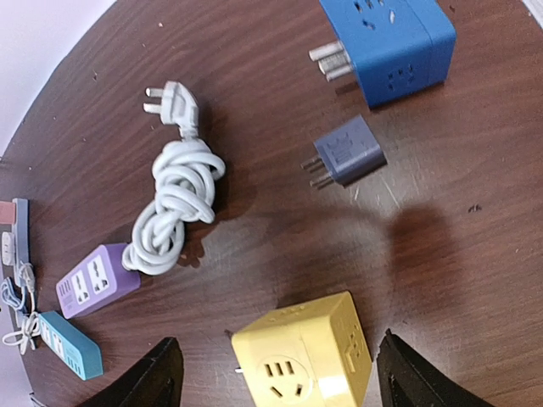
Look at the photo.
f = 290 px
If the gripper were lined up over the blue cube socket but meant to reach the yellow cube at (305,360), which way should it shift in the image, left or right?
Left.
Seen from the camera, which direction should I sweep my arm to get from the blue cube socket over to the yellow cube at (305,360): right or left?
Left.
